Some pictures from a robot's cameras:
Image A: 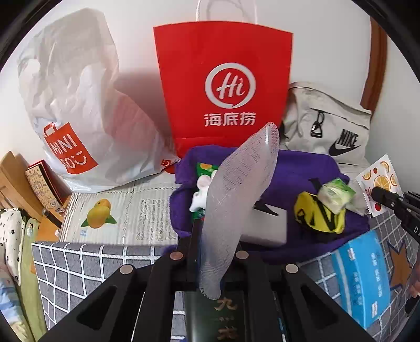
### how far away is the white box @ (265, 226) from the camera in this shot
Around 7.4 inches

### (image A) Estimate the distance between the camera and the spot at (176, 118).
Around 10.9 inches

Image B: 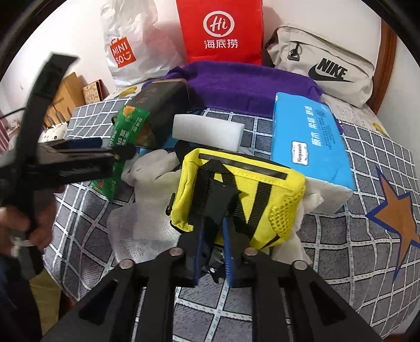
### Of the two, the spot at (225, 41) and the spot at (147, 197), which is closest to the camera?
The spot at (147, 197)

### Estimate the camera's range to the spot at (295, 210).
Around 4.3 inches

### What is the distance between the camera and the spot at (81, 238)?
Around 5.6 inches

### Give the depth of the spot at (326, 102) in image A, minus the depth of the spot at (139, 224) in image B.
3.9 inches

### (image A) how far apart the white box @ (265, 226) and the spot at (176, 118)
Around 9.1 inches

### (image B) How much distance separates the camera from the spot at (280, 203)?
Around 4.2 inches

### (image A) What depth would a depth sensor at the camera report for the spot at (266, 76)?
Around 8.5 inches

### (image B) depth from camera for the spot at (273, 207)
Around 4.2 inches

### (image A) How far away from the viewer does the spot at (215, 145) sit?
Around 12.4 inches

